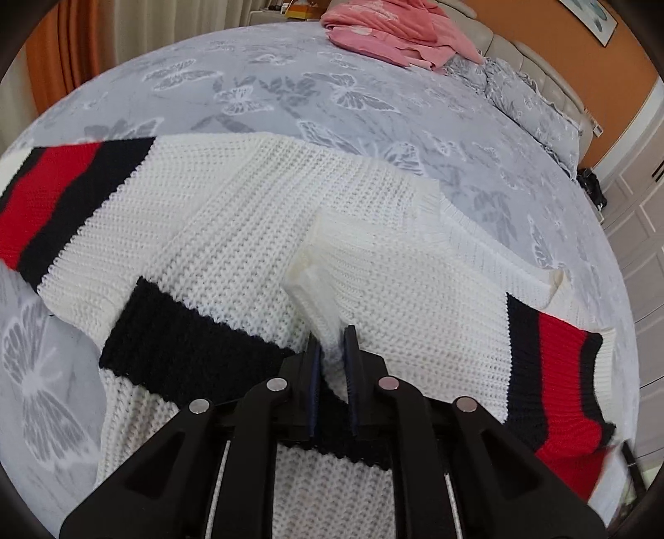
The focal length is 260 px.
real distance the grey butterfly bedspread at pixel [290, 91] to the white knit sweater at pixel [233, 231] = 0.230 m
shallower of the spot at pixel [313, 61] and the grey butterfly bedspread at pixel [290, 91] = The grey butterfly bedspread at pixel [290, 91]
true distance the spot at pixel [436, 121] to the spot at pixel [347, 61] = 0.250 m
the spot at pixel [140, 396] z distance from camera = 0.085 m
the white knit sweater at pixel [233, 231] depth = 0.141 m
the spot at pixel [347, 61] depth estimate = 0.412 m
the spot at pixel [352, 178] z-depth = 0.194 m
